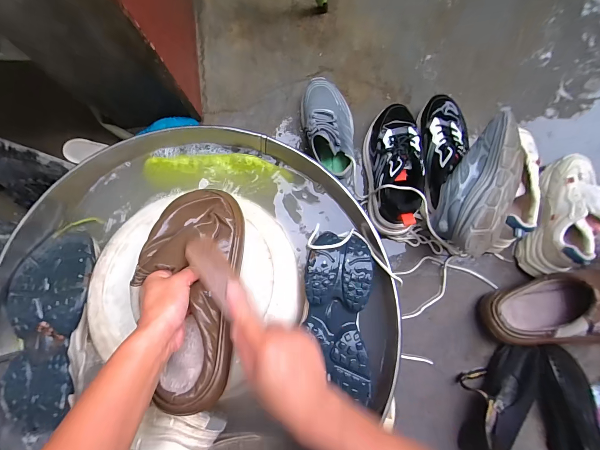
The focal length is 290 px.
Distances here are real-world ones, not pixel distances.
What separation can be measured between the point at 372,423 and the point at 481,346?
1.340ft

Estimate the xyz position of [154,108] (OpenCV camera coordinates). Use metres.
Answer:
(-0.293, -0.235, 0.580)

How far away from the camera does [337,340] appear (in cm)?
41.3

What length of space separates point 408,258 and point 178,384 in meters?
0.471

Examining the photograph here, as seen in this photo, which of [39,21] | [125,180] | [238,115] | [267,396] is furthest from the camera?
[238,115]

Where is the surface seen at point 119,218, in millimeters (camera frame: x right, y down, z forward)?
(-302, -10, 478)

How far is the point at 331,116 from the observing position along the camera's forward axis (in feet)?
1.980

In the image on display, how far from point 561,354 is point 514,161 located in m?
0.378

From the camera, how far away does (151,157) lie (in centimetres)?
48.7

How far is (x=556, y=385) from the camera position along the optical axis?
1.724 ft

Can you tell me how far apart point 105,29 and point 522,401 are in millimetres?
936

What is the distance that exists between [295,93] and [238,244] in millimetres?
421

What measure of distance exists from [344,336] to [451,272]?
306mm

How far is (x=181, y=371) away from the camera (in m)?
0.345

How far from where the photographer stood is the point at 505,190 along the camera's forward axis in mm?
491

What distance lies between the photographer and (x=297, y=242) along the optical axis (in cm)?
46.2

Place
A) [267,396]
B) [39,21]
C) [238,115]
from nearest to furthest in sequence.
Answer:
[267,396], [39,21], [238,115]

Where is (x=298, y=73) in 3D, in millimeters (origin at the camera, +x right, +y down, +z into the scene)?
(-4, -356, 675)

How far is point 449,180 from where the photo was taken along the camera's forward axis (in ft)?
1.720

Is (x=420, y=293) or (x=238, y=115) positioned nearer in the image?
(x=420, y=293)

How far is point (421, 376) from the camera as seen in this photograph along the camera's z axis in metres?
0.566

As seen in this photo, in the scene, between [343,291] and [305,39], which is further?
[305,39]

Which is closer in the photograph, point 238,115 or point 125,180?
point 125,180
